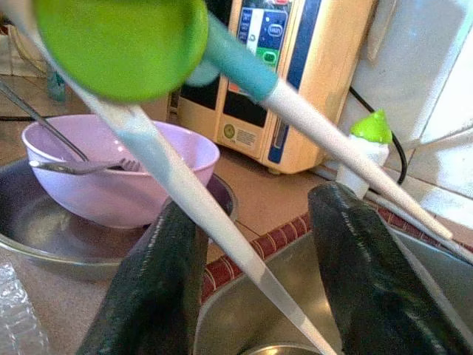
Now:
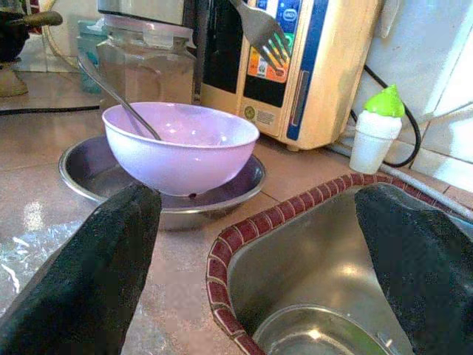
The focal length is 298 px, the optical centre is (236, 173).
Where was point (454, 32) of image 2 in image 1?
[441, 60]
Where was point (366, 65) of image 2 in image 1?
[352, 87]
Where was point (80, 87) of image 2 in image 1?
[47, 94]
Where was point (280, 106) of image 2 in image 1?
[262, 125]
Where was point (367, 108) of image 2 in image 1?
[354, 132]
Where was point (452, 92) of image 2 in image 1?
[438, 119]
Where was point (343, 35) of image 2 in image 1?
[331, 55]
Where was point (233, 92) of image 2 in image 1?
[213, 108]
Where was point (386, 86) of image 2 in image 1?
[373, 110]
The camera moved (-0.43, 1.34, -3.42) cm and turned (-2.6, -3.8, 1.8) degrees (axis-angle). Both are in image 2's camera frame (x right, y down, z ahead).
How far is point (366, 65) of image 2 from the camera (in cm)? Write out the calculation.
Same point in image 1: (352, 87)
Lens distortion: small
With the camera's turn undone = (352, 87) rotated by (2.6, 3.8, -1.8) degrees = (374, 65)
Disparity in x = 374 − 366 = 8 px, too small to triangulate
Estimated depth ≈ 46.2 cm
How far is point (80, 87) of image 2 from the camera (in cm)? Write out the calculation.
Same point in image 1: (47, 94)
Lens distortion: small
With the camera's turn undone = (47, 94) rotated by (2.6, 3.8, -1.8) degrees = (69, 88)
Disparity in x = 69 − 80 = -11 px
Pixels from centre = 69 − 236 = -167 px
Depth = (focal length × move right − pixels from centre × move ahead) / disparity = (298 × (-0.43) − (-167) × (-3.42)) / (-11) = (-128.14 − 571.14) / (-11) = -699.28 / (-11) = 63.6 cm
